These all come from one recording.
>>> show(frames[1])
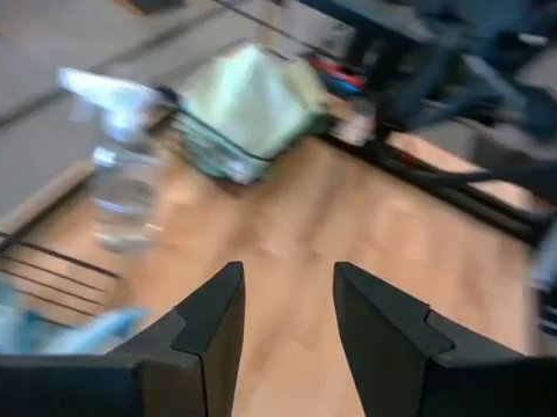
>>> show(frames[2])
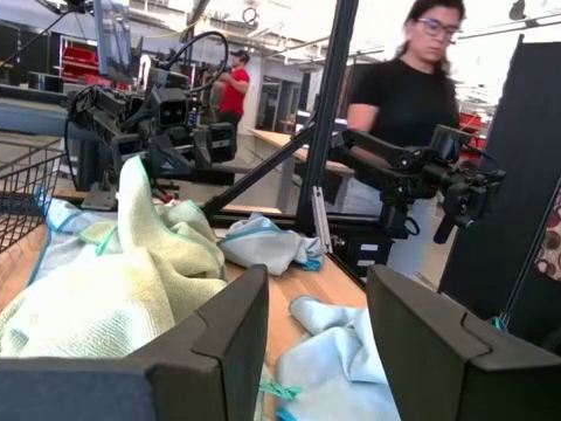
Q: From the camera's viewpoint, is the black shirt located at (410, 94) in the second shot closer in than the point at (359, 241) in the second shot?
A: No
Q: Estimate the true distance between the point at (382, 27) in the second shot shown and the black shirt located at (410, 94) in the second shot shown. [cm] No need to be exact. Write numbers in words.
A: Three hundred ninety-two centimetres
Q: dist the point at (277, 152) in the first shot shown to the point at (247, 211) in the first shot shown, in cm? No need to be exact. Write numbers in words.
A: Eleven centimetres
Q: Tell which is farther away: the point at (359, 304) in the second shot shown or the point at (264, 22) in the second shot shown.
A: The point at (264, 22) in the second shot shown
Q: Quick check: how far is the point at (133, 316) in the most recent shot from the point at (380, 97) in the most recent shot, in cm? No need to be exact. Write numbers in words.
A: One hundred eighteen centimetres
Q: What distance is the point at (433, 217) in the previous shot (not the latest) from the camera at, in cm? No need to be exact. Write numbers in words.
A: Seventy-five centimetres
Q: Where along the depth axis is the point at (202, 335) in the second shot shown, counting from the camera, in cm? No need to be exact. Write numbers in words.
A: Seven centimetres
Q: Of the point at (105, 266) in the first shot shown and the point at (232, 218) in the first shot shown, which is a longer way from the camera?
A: The point at (232, 218) in the first shot shown
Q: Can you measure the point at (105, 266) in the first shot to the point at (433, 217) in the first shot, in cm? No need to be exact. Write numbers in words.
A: Sixty centimetres
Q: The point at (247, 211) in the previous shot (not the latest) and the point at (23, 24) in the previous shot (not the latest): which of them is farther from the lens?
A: The point at (23, 24) in the previous shot (not the latest)
